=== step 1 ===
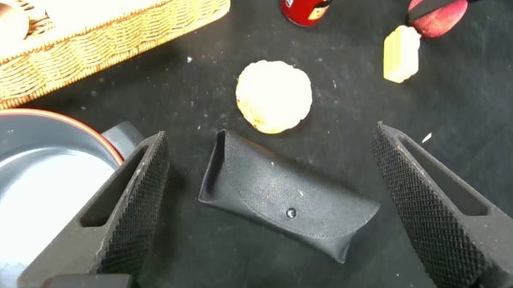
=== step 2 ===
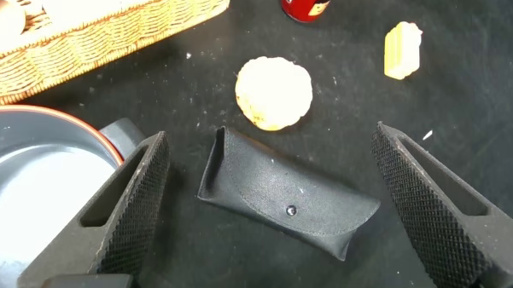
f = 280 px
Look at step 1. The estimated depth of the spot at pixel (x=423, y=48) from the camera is 41.5 cm.
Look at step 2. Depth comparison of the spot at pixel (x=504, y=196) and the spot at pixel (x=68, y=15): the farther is the spot at pixel (x=504, y=196).
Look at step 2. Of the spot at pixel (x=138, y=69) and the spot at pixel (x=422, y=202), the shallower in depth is the spot at pixel (x=422, y=202).
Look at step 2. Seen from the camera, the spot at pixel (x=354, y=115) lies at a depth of 33.8 cm.
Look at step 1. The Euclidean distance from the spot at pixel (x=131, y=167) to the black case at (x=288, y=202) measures 17.9 cm.
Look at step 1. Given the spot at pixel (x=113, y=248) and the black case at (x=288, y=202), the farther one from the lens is the black case at (x=288, y=202).
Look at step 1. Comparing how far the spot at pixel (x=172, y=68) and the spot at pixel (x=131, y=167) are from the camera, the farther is the spot at pixel (x=172, y=68).
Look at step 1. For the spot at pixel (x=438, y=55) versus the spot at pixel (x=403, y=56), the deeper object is the spot at pixel (x=438, y=55).
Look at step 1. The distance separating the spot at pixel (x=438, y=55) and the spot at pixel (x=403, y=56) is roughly 11.4 cm.
